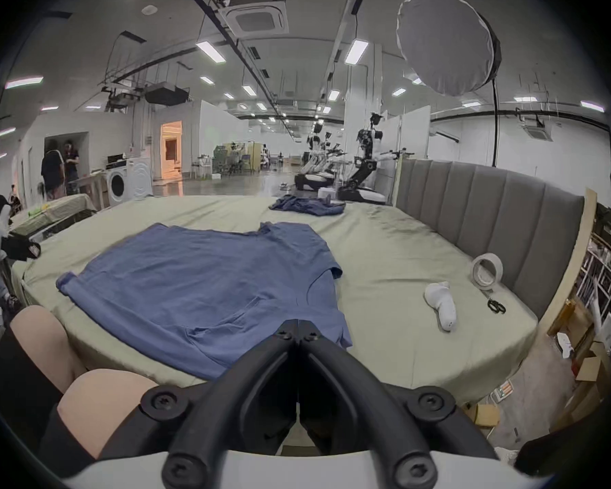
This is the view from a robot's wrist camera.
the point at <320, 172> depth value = 4566 millimeters.
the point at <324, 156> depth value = 3984 millimeters.
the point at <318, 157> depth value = 4063 millimeters.
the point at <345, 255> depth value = 531 millimeters.
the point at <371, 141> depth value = 2344 millimeters.
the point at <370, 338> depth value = 275 millimeters.
